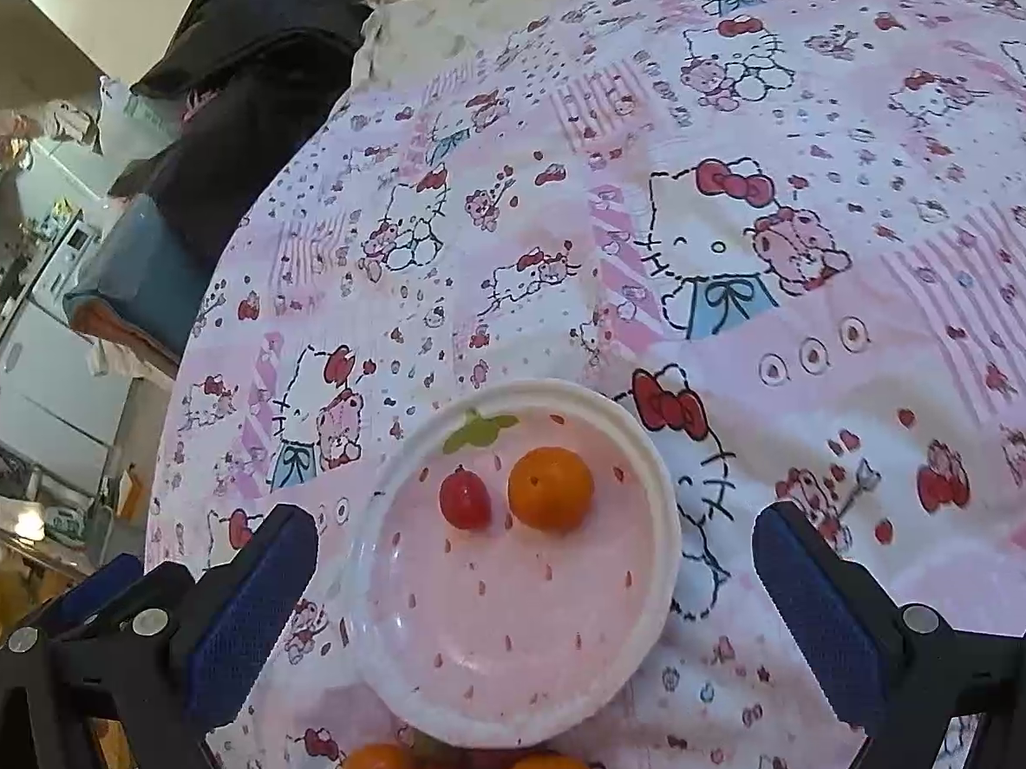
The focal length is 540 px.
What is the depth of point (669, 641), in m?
0.20
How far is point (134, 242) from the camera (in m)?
0.49
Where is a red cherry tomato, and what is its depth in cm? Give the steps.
Pixel: (467, 509)
Endpoints: (465, 469), (465, 530)
Size in pixels = 530 - 469 = 61 px
True size: about 3.4 cm
Distance from the camera = focal length * true size / size in pixels = 540 * 3.4 / 61 = 30.1 cm
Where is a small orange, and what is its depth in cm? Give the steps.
Pixel: (548, 482)
Endpoints: (543, 531), (557, 448)
Size in pixels = sqrt((557 - 543)^2 + (531 - 448)^2) = 84 px
True size: about 4.2 cm
Distance from the camera = focal length * true size / size in pixels = 540 * 4.2 / 84 = 27.0 cm
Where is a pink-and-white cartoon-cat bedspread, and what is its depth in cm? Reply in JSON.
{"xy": [885, 208], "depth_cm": 24.0}
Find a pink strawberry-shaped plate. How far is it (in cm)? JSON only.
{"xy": [500, 635], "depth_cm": 25.2}
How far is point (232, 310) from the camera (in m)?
0.48
